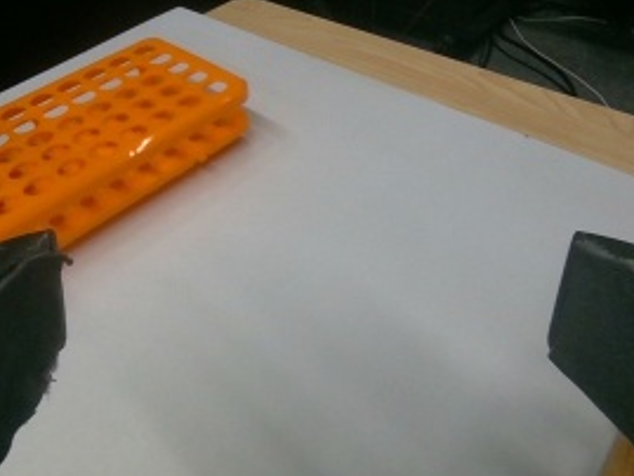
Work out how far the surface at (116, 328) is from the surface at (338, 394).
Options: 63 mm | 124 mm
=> 124 mm
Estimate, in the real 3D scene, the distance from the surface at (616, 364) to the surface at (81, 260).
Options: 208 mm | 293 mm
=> 293 mm
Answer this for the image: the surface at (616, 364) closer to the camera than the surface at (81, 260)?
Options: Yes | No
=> Yes
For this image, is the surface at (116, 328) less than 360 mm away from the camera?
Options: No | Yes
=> Yes
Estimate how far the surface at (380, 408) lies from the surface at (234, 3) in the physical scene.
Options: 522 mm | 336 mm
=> 522 mm
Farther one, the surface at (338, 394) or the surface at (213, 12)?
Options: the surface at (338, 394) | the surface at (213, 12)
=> the surface at (213, 12)
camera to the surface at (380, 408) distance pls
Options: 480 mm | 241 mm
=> 241 mm
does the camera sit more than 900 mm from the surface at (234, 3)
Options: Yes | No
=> No
